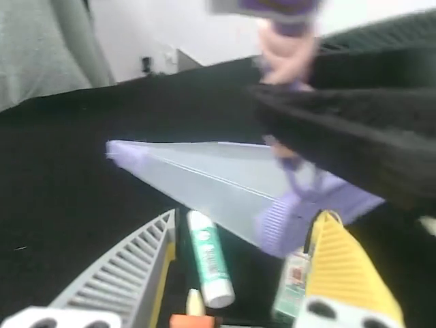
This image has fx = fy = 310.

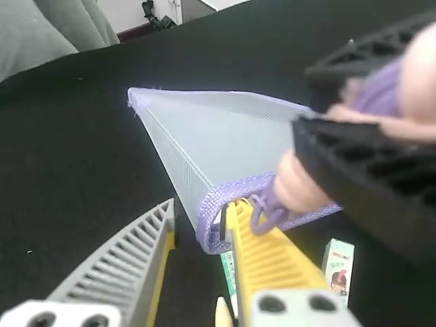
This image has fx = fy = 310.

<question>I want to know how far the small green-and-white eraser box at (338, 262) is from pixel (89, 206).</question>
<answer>roughly 23 cm</answer>
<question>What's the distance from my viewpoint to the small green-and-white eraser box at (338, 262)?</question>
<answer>roughly 22 cm</answer>
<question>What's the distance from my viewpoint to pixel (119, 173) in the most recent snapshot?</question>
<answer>roughly 33 cm</answer>
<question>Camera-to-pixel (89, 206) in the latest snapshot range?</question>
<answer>roughly 30 cm</answer>
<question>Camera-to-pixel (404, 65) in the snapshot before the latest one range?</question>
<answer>roughly 11 cm</answer>
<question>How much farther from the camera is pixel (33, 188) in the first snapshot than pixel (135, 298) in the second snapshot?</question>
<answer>27 cm</answer>
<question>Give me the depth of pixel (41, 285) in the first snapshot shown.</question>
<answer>roughly 26 cm</answer>
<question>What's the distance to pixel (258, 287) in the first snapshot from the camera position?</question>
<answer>roughly 25 cm</answer>
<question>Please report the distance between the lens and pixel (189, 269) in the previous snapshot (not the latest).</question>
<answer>roughly 26 cm</answer>
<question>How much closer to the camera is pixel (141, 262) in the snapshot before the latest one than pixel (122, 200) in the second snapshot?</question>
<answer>21 cm</answer>
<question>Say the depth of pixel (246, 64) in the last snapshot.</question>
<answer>roughly 44 cm</answer>
